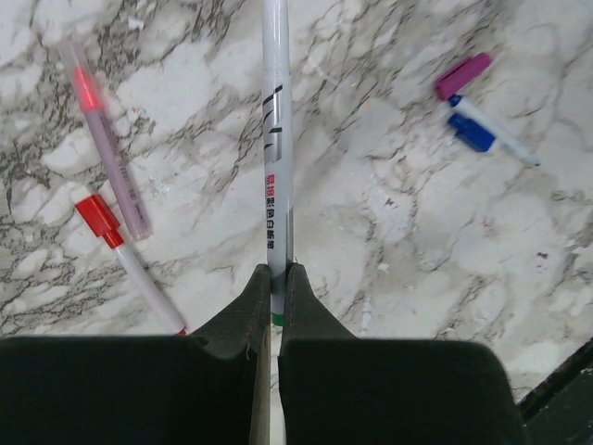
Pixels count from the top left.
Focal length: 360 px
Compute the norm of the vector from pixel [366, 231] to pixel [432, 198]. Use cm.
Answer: Estimated: 5.4 cm.
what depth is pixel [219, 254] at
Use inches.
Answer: It's about 9.5 in away.
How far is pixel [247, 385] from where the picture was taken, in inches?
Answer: I'd say 2.5 in.
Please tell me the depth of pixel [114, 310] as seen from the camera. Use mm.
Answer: 237 mm, roughly.
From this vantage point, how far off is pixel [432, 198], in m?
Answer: I'd estimate 0.260 m.
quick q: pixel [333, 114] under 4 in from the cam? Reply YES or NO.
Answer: NO
